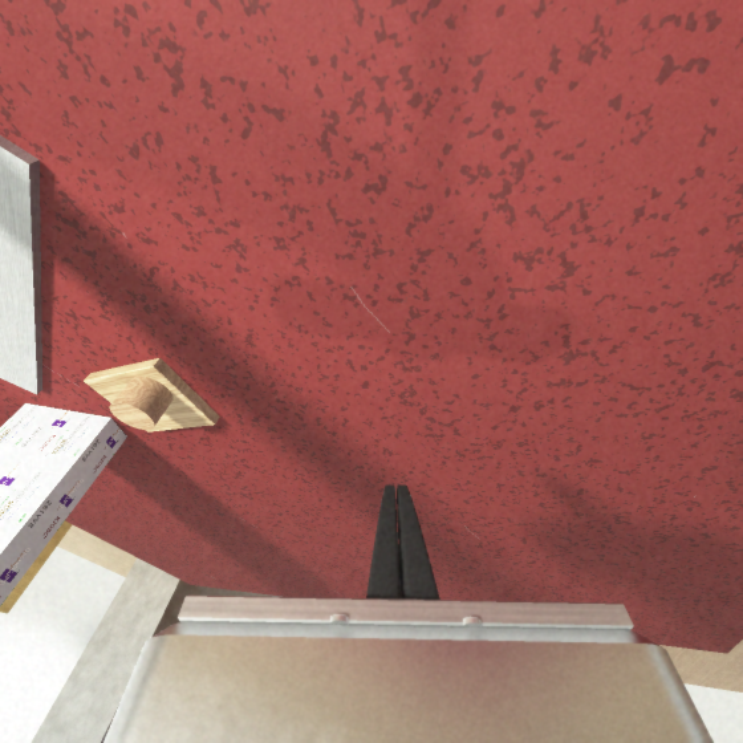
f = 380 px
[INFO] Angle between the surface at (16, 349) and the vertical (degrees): 90°
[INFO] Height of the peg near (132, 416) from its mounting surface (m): 0.024 m
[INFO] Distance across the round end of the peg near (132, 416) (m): 0.030 m
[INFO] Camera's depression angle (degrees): 42°
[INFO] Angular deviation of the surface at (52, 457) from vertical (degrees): 0°
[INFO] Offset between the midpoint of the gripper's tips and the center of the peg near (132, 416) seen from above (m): 0.198 m
